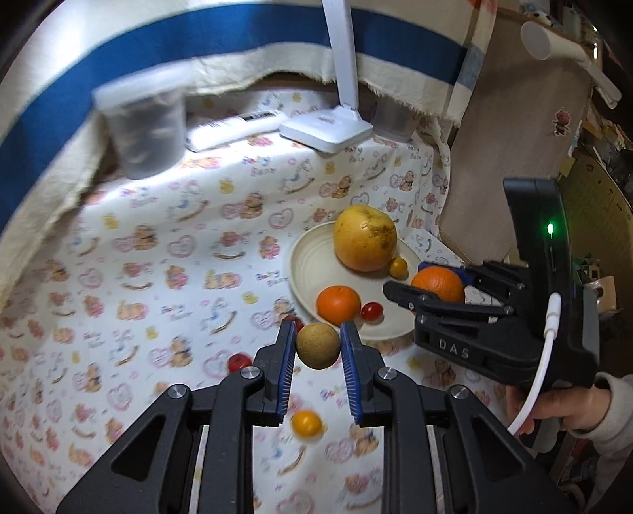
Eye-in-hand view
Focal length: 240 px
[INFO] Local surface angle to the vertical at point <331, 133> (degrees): 81
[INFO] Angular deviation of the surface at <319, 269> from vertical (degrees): 85
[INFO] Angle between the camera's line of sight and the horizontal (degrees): 46
